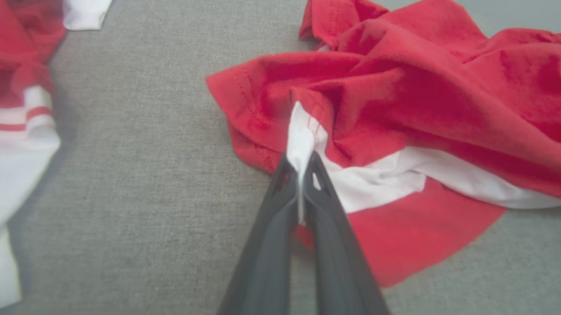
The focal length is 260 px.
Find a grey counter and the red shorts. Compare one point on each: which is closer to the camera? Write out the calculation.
Grey counter: at (154, 123), depth ≈ 13.5 cm
Red shorts: at (440, 97), depth ≈ 11.2 cm
Compare the depths: 11.2 < 13.5
Answer: red shorts
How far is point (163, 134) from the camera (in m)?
0.133
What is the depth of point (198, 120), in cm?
14.2
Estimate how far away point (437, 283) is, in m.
0.125
